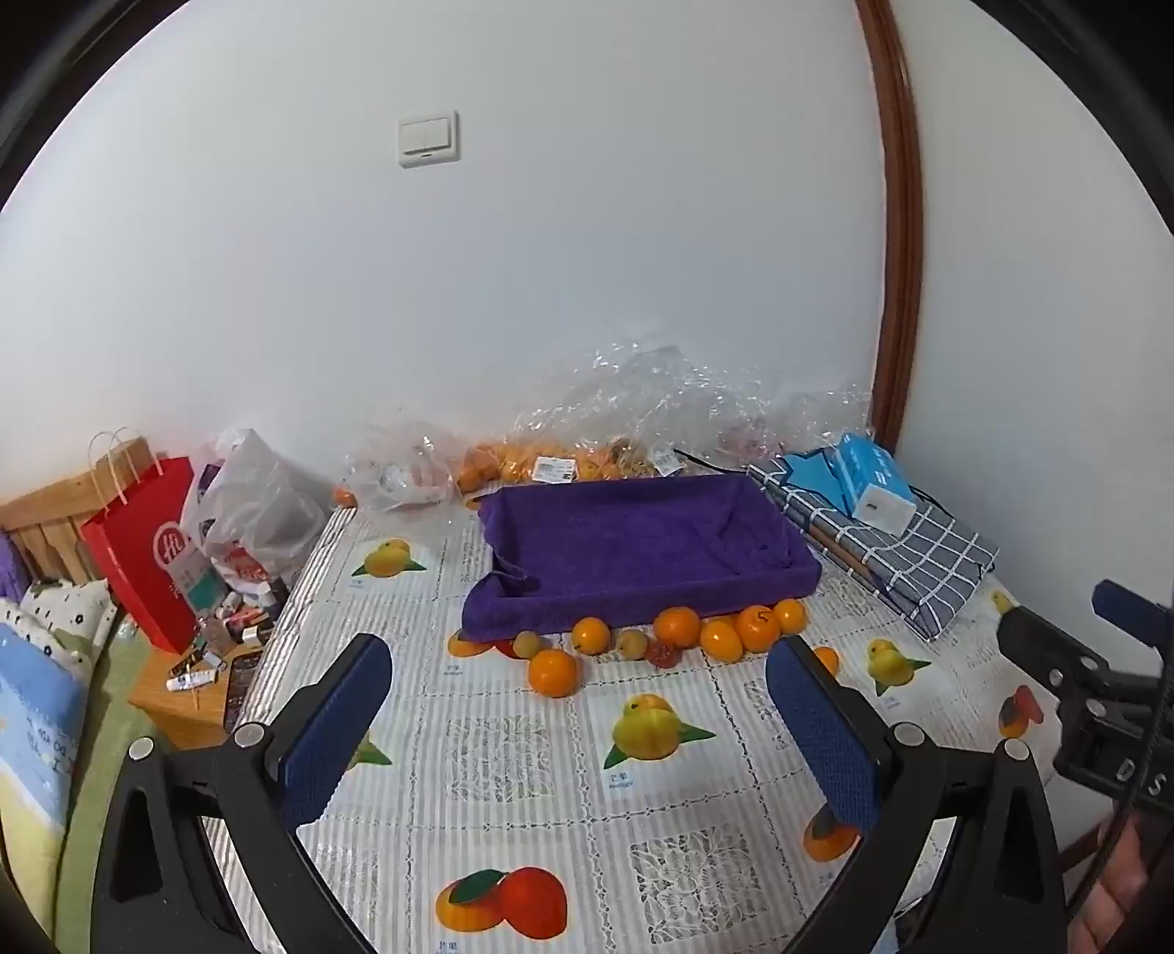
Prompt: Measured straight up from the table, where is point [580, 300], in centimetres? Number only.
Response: 24.3

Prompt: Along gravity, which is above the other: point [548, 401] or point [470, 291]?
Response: point [470, 291]

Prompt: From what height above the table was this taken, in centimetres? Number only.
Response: 31.0

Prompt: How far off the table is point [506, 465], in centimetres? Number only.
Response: 2.4

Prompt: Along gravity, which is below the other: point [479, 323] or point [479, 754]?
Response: point [479, 754]

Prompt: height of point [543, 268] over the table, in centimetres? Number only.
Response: 29.4

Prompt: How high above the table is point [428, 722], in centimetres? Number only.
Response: 0.0

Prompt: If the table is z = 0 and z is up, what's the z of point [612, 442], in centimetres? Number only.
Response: 4.1

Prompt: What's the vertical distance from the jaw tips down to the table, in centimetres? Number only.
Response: 21.1

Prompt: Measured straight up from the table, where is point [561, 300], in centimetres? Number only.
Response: 24.4

